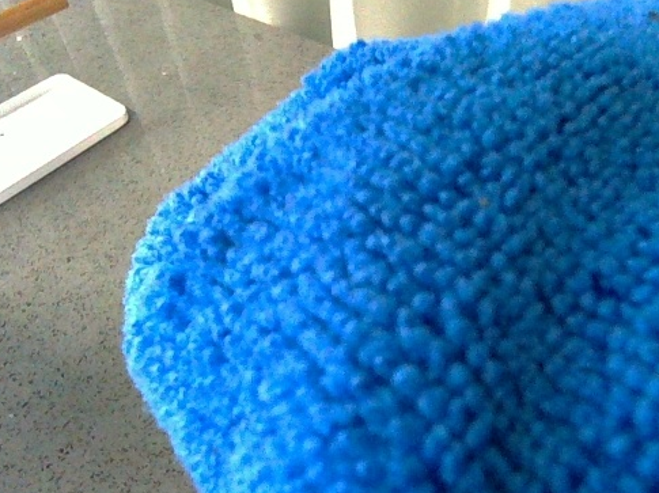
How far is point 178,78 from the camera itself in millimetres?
583

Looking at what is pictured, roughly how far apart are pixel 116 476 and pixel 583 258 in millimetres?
308

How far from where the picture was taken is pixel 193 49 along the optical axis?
62.4cm

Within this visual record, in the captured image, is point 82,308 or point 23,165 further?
point 23,165

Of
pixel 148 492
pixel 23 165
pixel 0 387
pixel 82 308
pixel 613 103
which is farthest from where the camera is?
pixel 23 165

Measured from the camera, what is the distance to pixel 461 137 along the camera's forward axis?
72mm

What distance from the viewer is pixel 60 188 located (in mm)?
477

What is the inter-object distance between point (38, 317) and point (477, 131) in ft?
1.268

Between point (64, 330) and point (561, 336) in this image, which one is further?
point (64, 330)

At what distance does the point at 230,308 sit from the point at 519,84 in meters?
0.052

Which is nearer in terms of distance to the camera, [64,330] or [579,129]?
[579,129]

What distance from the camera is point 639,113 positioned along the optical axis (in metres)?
0.075

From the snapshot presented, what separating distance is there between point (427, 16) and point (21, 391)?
47.0 cm

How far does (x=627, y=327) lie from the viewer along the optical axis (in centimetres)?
5.8

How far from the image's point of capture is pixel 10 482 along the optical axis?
305mm

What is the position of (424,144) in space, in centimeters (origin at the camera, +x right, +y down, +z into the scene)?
(1.3, -1.4, 7.2)

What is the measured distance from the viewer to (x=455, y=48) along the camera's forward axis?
86mm

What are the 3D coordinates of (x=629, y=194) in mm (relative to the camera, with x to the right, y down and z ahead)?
(39, -7, 68)

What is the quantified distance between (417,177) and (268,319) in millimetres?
26

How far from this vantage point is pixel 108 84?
58.3 cm

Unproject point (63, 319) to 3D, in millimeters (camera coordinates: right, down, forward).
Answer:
(-181, 51, 380)

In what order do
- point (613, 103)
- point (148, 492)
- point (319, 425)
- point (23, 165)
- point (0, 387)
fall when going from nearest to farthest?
point (319, 425) < point (613, 103) < point (148, 492) < point (0, 387) < point (23, 165)

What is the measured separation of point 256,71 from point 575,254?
560 millimetres
